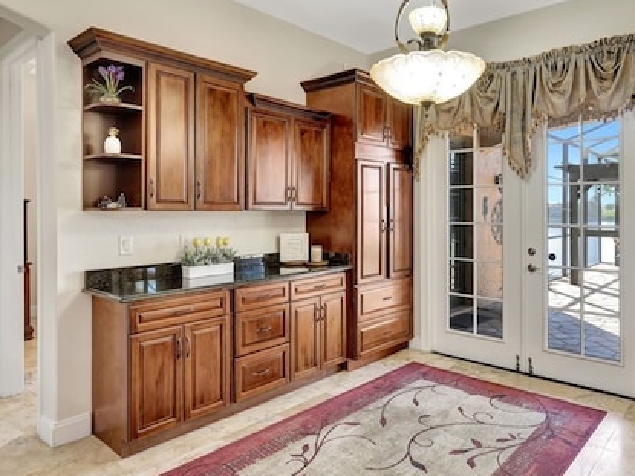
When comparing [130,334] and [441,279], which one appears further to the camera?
[441,279]

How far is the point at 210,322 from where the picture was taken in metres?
3.10

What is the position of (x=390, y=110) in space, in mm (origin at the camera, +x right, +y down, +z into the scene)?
(691, -1186, 4179)

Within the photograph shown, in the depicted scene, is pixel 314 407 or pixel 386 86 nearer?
pixel 386 86

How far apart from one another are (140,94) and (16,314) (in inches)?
79.8

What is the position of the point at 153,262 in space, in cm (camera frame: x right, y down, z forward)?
(-111, 16, 339)

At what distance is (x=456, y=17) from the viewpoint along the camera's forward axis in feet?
12.3

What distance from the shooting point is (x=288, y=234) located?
159 inches

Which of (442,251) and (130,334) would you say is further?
(442,251)

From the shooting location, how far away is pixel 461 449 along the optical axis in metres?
2.63

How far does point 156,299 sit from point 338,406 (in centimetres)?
142

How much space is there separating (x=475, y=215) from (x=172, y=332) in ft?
8.62

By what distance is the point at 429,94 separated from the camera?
243cm

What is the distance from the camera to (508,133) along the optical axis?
3581 mm

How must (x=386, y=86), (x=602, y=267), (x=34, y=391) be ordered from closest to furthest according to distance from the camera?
1. (x=386, y=86)
2. (x=602, y=267)
3. (x=34, y=391)

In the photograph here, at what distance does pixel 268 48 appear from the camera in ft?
12.9

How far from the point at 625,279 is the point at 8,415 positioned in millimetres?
4405

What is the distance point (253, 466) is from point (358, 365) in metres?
1.60

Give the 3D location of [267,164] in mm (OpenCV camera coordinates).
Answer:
(-380, -584, 3684)

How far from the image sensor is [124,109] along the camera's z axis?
3034 mm

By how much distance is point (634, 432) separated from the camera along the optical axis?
266 cm

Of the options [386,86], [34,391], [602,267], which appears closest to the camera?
[386,86]

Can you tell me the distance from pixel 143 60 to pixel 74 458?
7.68 feet
